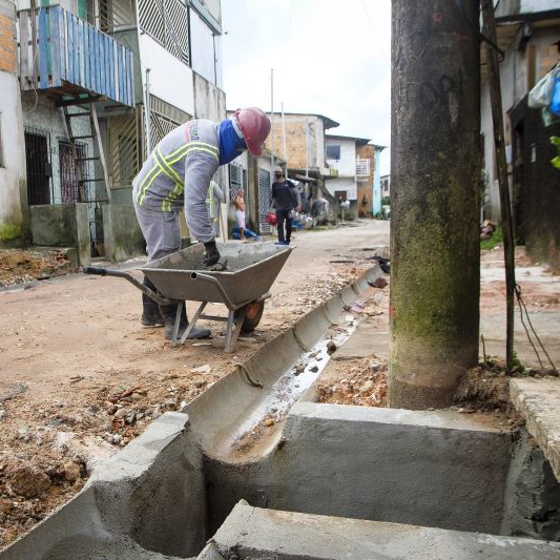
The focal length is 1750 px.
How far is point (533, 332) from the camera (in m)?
7.750
